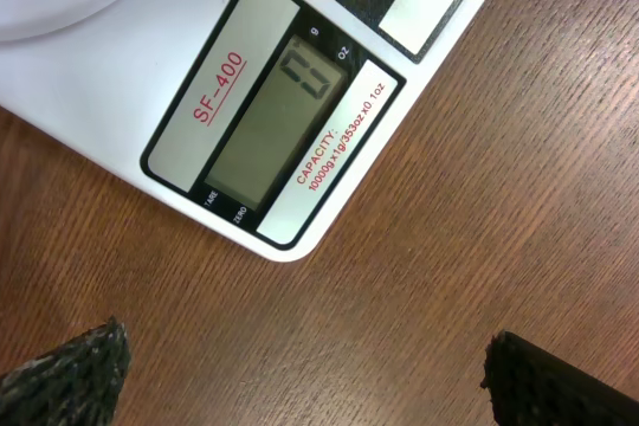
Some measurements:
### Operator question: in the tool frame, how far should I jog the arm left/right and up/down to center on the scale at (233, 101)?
2.3 cm left, 5.2 cm up.

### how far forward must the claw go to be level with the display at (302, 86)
5.1 cm.

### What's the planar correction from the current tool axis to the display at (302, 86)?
0.3 cm left, 5.6 cm up.

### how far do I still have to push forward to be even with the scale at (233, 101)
4.7 cm.

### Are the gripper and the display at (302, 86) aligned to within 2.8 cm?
No.

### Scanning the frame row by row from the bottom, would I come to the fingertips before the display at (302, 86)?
Yes.

